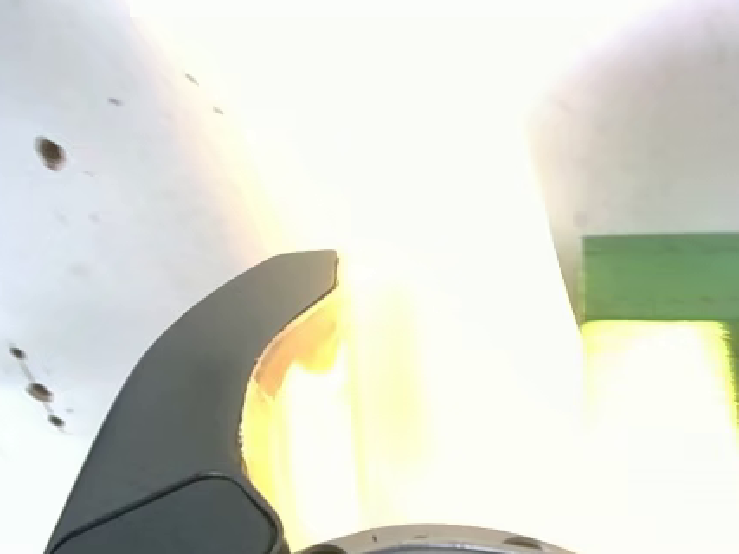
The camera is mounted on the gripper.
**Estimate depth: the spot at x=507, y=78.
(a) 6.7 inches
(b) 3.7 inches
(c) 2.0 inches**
a

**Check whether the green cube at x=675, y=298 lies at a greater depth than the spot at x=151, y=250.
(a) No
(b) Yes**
a

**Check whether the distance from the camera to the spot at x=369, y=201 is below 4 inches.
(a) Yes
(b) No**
b

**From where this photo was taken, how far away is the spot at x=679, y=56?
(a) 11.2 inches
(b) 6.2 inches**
b

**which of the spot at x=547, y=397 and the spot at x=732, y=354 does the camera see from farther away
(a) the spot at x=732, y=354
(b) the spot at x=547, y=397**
b

